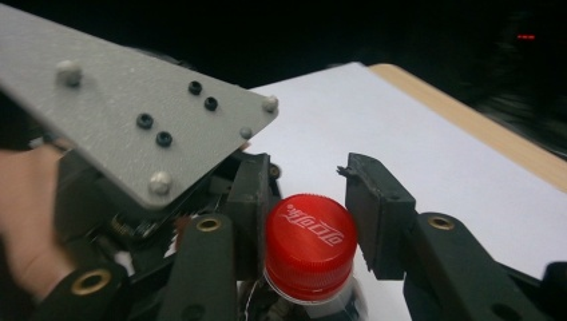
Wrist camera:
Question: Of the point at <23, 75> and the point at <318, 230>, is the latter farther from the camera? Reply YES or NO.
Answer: YES

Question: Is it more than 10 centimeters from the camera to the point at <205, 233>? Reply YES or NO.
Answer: NO

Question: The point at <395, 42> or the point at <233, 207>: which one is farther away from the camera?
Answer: The point at <395, 42>

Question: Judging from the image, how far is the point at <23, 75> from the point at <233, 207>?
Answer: Approx. 5.7 centimeters

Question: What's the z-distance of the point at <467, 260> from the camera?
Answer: Approx. 6.8 centimeters

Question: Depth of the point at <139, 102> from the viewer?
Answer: Approx. 7.2 centimeters

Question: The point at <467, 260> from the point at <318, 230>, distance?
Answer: Approx. 3.7 centimeters

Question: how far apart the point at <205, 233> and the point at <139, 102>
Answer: Approx. 3.7 centimeters

